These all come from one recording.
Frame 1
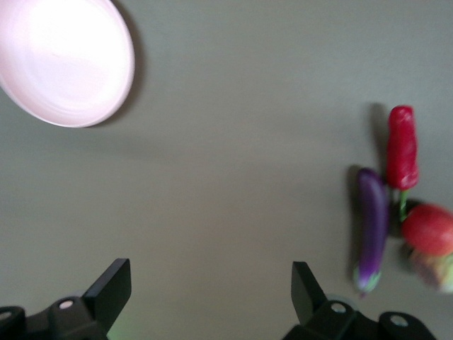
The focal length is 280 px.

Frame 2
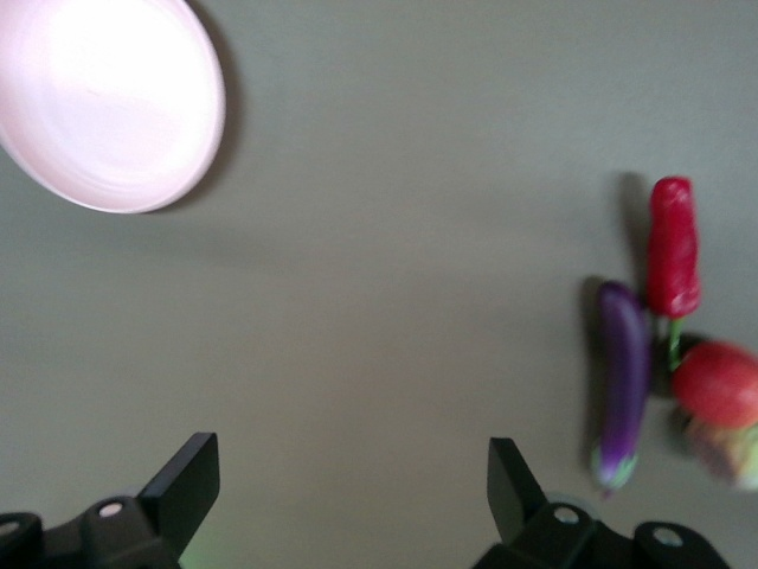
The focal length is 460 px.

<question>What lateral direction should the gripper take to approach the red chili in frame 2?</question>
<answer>right</answer>
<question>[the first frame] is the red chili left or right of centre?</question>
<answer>right</answer>
